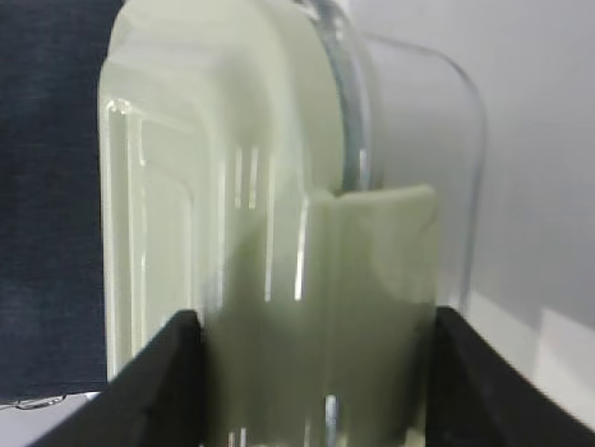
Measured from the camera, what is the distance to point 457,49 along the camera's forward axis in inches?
5.51

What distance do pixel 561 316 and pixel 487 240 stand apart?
0.023 m

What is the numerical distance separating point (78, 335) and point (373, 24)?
0.253 m

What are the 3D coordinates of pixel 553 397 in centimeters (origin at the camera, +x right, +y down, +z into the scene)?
(5.3, 3.6, 12.9)

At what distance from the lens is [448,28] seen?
0.464 ft

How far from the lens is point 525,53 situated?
0.407 feet

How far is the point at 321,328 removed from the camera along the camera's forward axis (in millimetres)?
94

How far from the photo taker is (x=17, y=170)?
31.7cm

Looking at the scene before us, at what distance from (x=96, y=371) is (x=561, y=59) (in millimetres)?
312

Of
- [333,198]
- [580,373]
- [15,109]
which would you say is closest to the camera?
[333,198]

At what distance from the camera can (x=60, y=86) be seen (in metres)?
0.333

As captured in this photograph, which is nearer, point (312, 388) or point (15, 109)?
point (312, 388)

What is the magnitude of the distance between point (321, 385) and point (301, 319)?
11 millimetres

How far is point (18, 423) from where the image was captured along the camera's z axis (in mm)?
1221

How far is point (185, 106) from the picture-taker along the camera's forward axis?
110 millimetres

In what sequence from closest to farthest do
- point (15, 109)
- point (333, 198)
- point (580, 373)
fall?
point (333, 198), point (580, 373), point (15, 109)

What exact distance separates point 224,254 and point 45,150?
0.255 metres

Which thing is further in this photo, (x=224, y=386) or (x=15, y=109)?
(x=15, y=109)

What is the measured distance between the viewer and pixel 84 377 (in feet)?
1.169

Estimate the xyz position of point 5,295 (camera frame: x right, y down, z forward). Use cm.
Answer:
(-14.5, 3.6, 32.0)

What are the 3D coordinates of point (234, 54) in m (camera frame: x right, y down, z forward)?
(-0.010, -0.028, 0.104)

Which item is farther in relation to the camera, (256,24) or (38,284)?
(38,284)

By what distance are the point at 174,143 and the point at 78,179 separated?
23.2cm
